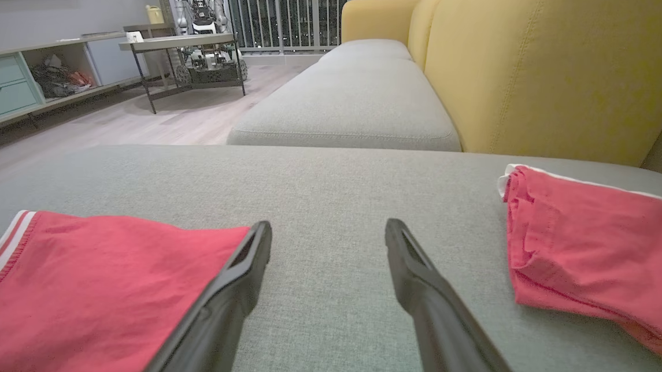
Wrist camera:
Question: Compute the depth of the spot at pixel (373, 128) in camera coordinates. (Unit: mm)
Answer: 614 mm.

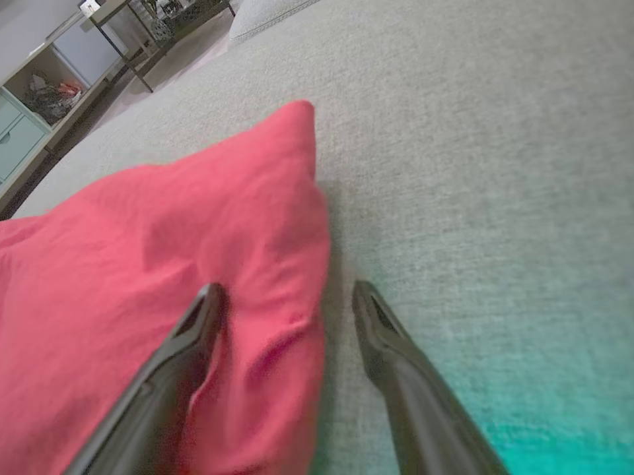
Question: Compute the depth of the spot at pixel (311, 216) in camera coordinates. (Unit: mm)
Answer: 90 mm.

